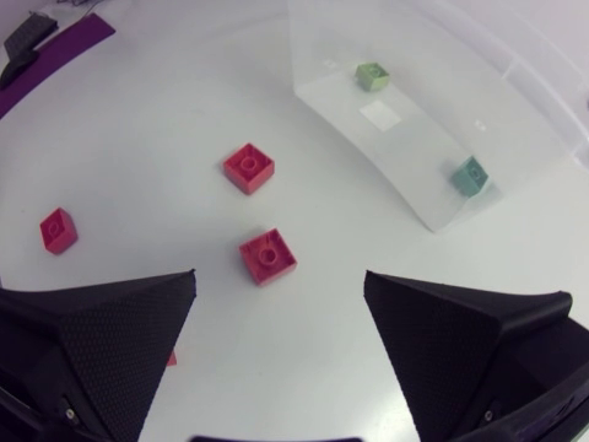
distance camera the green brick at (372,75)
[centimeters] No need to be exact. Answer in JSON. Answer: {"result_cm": 30}
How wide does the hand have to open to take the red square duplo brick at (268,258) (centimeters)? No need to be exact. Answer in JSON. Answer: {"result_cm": 3}
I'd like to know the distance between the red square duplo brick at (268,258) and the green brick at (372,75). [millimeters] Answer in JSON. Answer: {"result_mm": 254}
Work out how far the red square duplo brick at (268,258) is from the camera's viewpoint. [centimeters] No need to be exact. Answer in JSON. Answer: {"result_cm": 21}
